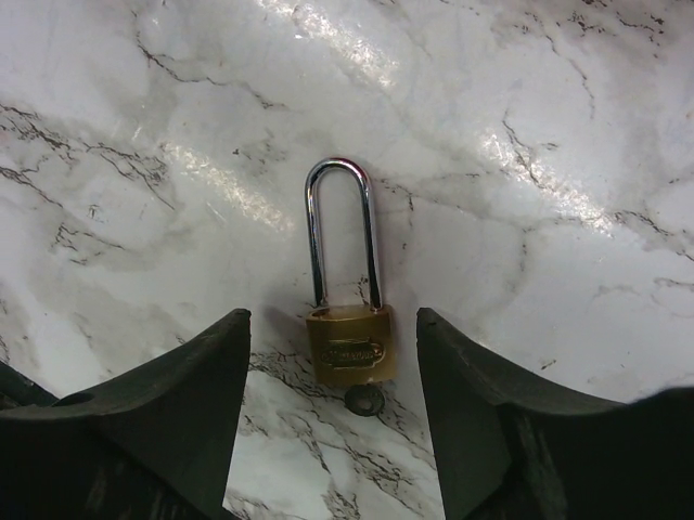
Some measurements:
real distance the spot at pixel 425,457 to the spot at pixel 519,25	16.0 centimetres.
distance camera to the spot at pixel 539,505	6.0 centimetres.
depth reading for the spot at pixel 436,294	15.4 centimetres.
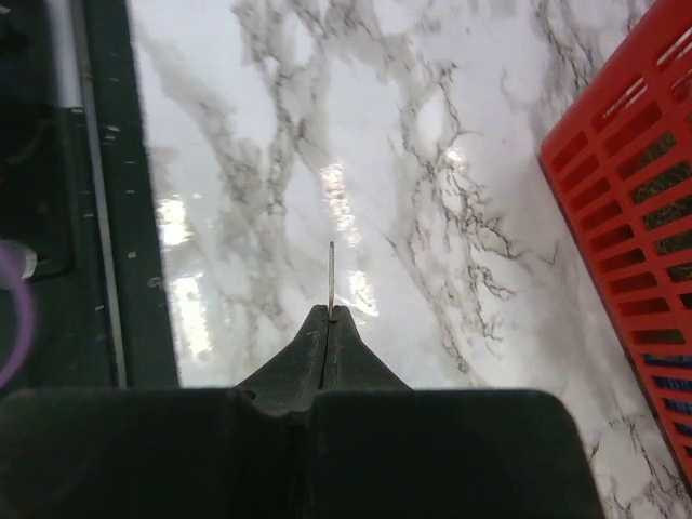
real distance the spot at pixel 18,45 to the spot at pixel 553,195	37.2 centimetres.
distance camera to the spot at pixel 529,336	27.6 centimetres.
depth reading for the spot at pixel 106,235	26.5 centimetres.
